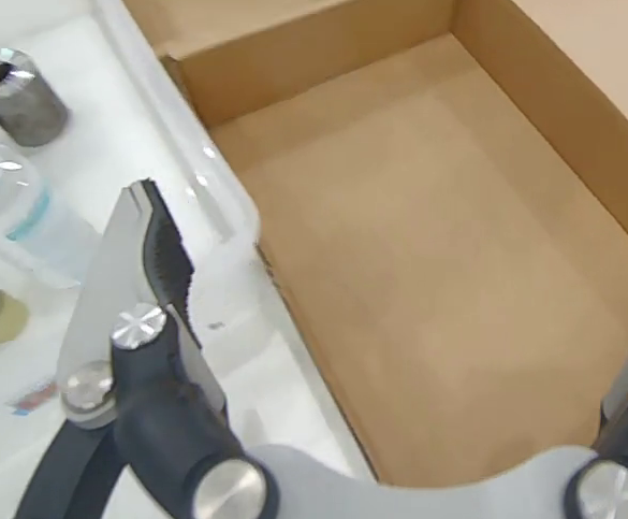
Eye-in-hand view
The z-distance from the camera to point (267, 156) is 35.4 cm.
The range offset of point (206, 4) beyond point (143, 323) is 31.4 cm.
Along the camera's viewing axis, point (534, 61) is 31.6 cm out.
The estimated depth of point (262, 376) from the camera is 31.1 cm.
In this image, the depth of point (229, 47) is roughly 31.4 cm.
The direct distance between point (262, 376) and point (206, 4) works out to 28.9 cm.
